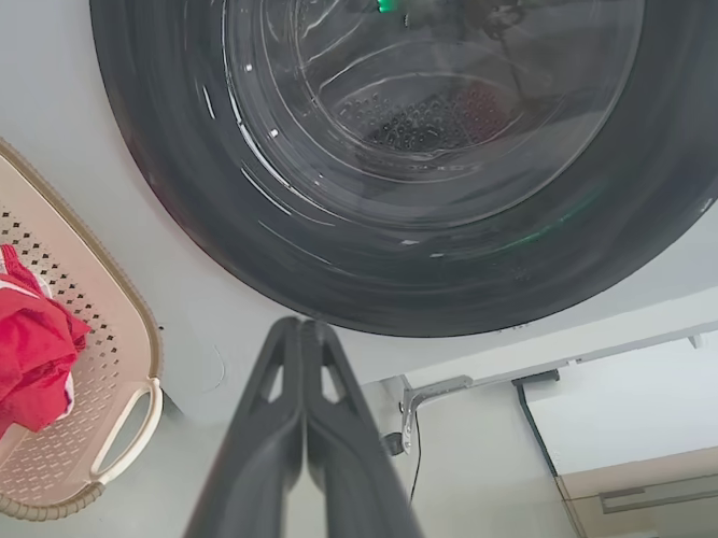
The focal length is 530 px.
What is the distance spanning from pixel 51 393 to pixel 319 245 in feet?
0.819

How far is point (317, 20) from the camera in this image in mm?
426

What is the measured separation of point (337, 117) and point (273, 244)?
123 millimetres

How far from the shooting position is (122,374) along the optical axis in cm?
47.4

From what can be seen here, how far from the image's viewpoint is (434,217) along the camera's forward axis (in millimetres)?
468

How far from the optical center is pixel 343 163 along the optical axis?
467 mm

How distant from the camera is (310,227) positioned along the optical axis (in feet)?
1.514

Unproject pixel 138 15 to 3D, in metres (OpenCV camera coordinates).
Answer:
(-0.167, -0.194, 0.383)

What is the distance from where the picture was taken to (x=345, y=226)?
465mm

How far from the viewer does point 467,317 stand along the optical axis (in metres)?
0.465

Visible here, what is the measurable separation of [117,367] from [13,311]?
0.471ft

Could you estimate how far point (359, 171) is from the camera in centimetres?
47.0

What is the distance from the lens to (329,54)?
435 mm

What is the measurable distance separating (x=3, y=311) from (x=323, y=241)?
25.7 cm

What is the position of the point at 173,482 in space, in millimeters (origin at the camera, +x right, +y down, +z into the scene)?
(-252, 294, 690)

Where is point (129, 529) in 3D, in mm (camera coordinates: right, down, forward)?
(-273, 314, 594)

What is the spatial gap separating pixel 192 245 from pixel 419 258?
8.57 inches
